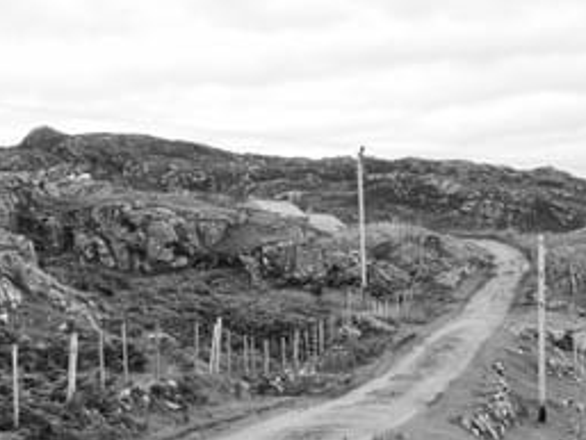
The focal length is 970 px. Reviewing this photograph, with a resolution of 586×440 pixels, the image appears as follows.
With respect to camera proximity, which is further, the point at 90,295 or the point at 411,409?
the point at 90,295

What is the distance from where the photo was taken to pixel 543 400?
130ft

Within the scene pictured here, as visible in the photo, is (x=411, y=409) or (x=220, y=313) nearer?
(x=411, y=409)

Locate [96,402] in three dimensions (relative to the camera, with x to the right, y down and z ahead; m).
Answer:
(-6.18, 5.77, 30.55)

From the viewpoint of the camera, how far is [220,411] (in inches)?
1400

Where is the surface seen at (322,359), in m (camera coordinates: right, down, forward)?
(1.62, 7.56, 52.37)

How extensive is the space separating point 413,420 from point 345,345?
24.8m

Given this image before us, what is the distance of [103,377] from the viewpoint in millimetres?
35387

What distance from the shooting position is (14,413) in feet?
91.1

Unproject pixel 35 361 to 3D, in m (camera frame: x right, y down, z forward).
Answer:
(-10.77, 5.94, 40.68)

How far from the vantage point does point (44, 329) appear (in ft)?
169

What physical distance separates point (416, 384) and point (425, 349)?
40.0 ft

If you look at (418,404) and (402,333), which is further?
(402,333)

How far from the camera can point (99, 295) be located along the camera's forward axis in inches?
2731

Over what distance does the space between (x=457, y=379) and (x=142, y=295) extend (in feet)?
114

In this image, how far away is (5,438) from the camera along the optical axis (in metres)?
26.0

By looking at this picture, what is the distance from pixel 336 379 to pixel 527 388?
9.28 metres

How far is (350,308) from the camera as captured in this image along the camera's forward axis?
73.1 meters

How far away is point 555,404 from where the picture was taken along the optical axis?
144 feet

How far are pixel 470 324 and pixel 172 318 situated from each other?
20487 mm

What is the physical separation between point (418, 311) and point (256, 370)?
97.1 ft
